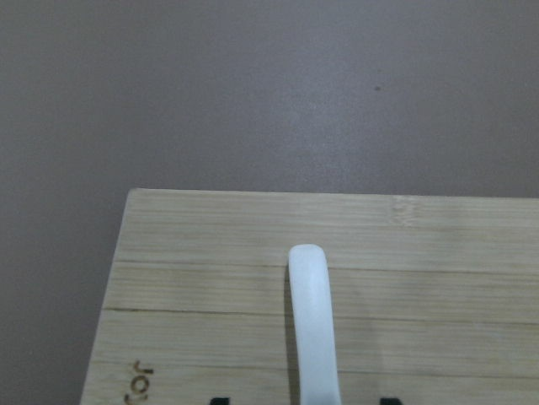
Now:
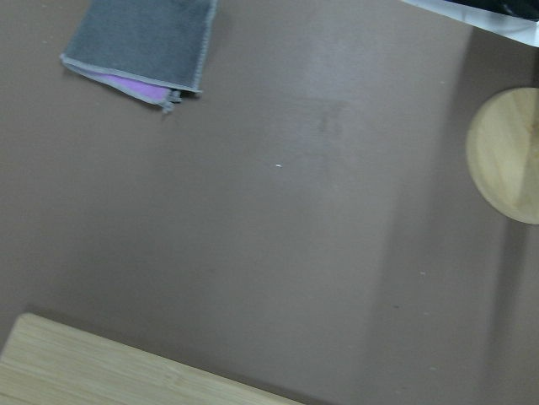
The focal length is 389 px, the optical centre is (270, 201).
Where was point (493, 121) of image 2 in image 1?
out of view
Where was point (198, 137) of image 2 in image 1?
out of view
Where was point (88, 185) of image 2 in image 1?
[173, 44]
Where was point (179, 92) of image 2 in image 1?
out of view
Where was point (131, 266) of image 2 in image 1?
[264, 111]
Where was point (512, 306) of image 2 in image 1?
out of view
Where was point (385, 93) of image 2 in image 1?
out of view
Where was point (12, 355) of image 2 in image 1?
[128, 246]
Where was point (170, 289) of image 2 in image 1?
[330, 123]
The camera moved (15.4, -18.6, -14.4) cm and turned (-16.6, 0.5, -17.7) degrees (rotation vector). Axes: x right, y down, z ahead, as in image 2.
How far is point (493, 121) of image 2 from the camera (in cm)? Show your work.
Same point in image 1: out of view, so can't triangulate
Estimated depth: about 41.4 cm
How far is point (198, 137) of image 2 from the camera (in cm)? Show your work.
Same point in image 1: out of view, so can't triangulate
Estimated depth: about 39.3 cm
